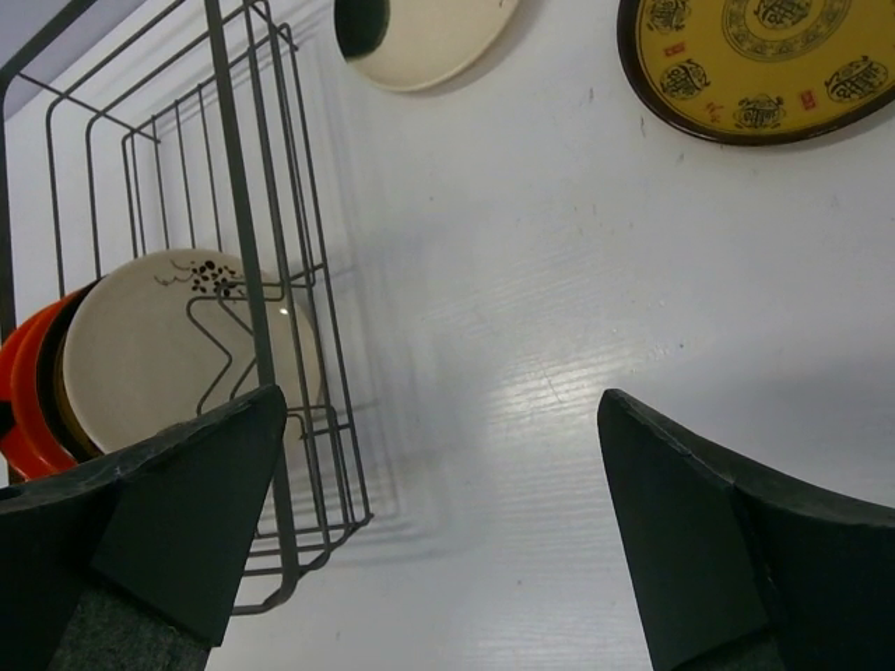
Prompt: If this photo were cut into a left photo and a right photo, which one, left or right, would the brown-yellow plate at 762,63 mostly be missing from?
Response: Left.

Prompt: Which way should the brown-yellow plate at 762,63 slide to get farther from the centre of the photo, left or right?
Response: Right.

